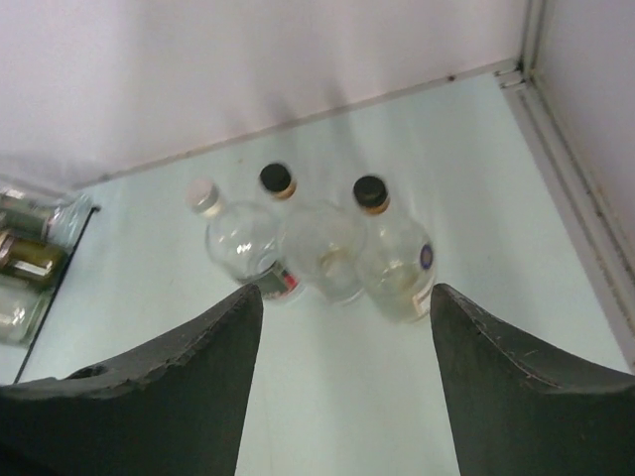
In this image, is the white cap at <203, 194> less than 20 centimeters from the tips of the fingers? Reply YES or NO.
NO.
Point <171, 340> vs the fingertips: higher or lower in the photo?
Lower.
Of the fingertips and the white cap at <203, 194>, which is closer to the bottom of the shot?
The fingertips.
